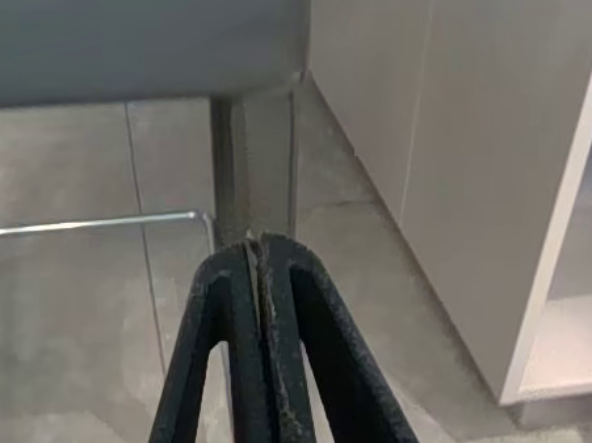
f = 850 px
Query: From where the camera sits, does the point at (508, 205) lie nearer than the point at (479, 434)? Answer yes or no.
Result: yes
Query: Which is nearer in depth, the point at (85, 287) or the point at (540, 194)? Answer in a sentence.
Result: From the camera's viewpoint, the closer of the point at (85, 287) and the point at (540, 194) is the point at (540, 194).
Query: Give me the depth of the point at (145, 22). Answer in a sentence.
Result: From the lens, the point at (145, 22) is about 56.7 cm away.
